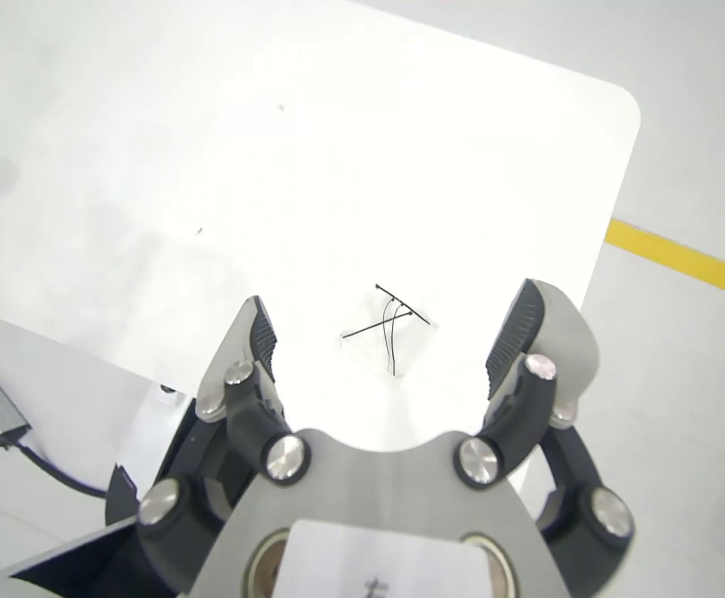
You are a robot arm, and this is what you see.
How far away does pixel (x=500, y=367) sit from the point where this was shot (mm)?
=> The camera is 90 millimetres from pixel (x=500, y=367).
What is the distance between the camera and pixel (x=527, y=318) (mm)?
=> Somewhere near 90 millimetres.
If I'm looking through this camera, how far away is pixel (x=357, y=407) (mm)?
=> Roughly 336 millimetres.
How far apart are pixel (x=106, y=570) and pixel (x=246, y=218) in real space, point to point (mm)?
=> The distance is about 727 millimetres.
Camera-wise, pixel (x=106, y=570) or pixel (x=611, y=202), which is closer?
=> Going with pixel (x=611, y=202).
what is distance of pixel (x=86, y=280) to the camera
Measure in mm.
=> Roughly 348 millimetres from the viewpoint.
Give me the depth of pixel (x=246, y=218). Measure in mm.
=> It's 350 millimetres away.
